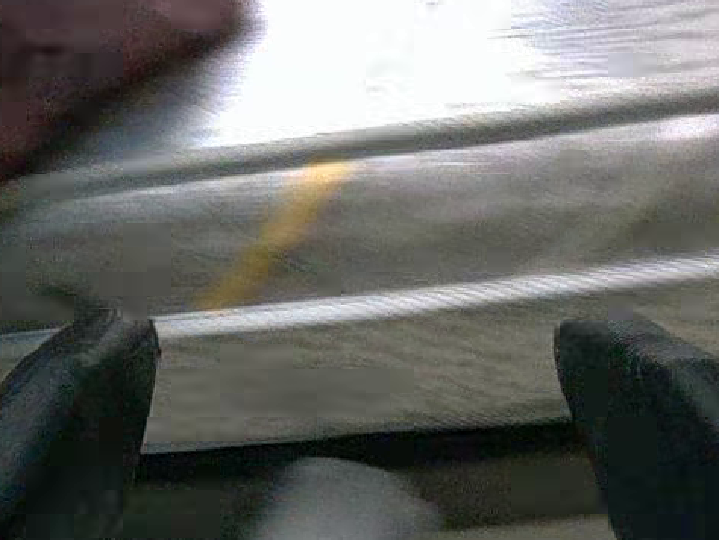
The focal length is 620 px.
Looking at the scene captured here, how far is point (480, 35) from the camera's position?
0.294 metres

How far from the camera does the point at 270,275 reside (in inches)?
10.67

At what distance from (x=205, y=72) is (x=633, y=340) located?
26.2 cm

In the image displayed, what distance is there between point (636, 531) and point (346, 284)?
0.200 m

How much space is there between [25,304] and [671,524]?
0.901 ft

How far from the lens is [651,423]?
0.077 meters

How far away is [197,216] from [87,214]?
0.047 m

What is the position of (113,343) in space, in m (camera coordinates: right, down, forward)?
(-0.034, 0.010, 0.081)

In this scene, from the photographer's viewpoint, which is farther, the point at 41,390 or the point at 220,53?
the point at 220,53

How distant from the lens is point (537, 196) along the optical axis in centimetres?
26.0

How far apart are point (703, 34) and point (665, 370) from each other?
25.6 cm

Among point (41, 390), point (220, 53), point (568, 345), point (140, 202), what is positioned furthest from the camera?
point (220, 53)

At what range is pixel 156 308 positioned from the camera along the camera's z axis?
0.278m

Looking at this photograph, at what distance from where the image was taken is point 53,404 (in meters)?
0.065

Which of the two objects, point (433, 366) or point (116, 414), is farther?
point (433, 366)

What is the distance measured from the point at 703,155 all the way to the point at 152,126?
23.0cm

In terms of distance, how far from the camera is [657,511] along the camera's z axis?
0.254 feet

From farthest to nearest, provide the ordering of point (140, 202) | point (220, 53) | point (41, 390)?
1. point (220, 53)
2. point (140, 202)
3. point (41, 390)

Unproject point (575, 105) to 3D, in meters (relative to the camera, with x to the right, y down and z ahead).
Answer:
(0.086, -0.066, 0.256)

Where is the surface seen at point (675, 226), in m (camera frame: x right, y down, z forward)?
(0.132, -0.018, 0.269)

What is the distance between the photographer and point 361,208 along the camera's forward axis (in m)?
0.259

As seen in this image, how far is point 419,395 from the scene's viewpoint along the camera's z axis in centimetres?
34.8

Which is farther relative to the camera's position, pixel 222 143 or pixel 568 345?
pixel 222 143
